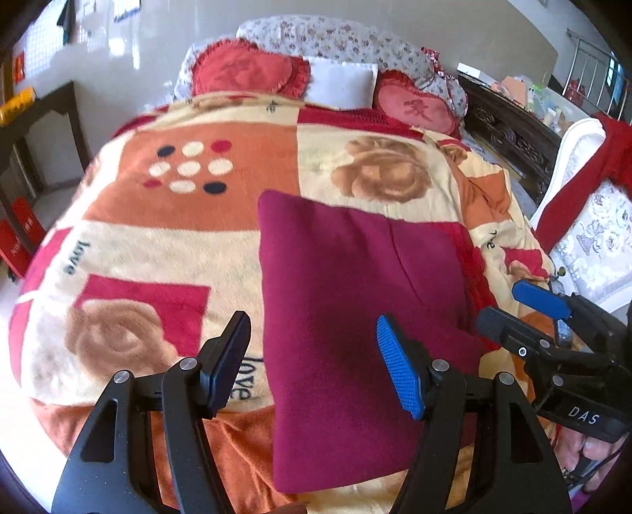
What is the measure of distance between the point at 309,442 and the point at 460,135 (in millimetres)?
1163

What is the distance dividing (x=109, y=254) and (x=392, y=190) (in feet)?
1.334

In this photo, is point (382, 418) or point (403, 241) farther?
point (403, 241)

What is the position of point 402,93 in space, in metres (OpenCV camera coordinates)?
(0.371, -0.682, 0.787)

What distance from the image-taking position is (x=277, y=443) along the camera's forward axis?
0.124 metres

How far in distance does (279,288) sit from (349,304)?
5.3cm

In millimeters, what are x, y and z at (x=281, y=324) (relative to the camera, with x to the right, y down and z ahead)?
(-22, 45, 162)

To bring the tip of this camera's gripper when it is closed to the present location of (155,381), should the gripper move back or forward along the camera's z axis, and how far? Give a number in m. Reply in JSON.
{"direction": "back", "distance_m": 0.065}

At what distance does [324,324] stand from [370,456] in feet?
0.316

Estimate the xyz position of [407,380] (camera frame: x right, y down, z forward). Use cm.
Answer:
(3.4, 4.3, 7.4)

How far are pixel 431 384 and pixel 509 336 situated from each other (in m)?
0.078

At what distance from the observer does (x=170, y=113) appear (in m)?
0.409

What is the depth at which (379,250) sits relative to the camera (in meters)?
0.219

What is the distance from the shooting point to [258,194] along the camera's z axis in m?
0.330

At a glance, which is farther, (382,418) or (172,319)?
(172,319)

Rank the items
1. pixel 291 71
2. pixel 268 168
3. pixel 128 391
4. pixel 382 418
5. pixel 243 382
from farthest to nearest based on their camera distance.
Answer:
pixel 291 71, pixel 268 168, pixel 243 382, pixel 382 418, pixel 128 391

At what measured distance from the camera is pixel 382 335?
10.9cm

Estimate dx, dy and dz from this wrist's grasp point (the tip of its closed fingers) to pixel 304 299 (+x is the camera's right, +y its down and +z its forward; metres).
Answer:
(-0.005, -0.006, 0.038)

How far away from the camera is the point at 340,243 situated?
0.700ft

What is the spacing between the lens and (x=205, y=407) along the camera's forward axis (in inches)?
2.38

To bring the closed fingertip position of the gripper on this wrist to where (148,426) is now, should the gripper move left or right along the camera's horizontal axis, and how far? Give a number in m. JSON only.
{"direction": "left", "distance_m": 0.056}

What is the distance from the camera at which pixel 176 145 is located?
34.0 cm

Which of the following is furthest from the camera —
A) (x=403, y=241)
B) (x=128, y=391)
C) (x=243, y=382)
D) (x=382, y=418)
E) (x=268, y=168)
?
(x=268, y=168)

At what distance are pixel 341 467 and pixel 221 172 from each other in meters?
0.378

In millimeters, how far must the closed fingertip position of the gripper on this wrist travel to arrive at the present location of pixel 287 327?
35

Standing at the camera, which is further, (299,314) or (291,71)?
(291,71)

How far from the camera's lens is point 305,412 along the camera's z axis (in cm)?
13.1
